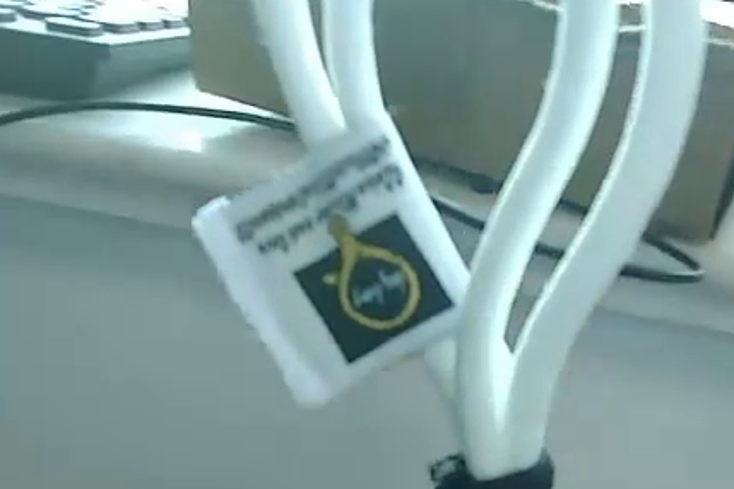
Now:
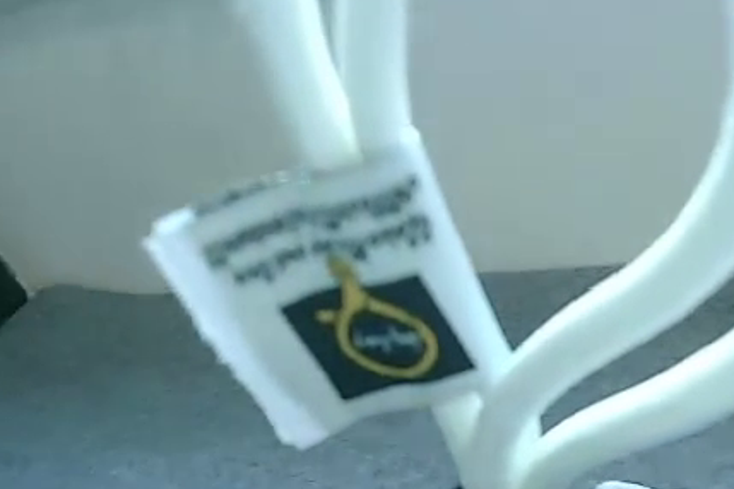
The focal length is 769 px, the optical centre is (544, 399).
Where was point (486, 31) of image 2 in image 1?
[173, 375]
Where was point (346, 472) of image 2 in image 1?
out of view
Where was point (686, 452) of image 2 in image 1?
out of view
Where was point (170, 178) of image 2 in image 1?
out of view
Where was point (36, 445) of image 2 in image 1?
out of view
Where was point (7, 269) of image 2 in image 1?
out of view
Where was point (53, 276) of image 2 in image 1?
out of view
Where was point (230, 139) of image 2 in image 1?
out of view
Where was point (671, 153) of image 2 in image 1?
out of view
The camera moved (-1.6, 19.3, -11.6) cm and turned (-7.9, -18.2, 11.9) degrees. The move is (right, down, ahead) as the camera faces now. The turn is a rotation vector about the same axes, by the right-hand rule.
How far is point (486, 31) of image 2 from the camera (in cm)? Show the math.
Match in image 1: (173, 375)
Lens distortion: small
Without the rotation = (173, 375) rotated by (7.9, 18.2, -11.9) degrees = (431, 322)
Shift in y = 322 - 31 = 291 px
Pixels from centre = 322 - 399 = -77 px
Depth = (focal length * move down - pixels from centre * move ahead) / shift = (769 * 19.3 - (-77) * (-11.6)) / 291 = (14841.7 - 893.2) / 291 = 13948.5 / 291 = 47.9 cm
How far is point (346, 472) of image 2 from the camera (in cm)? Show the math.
Match in image 1: out of view, so can't triangulate
Depth ~ 44.1 cm
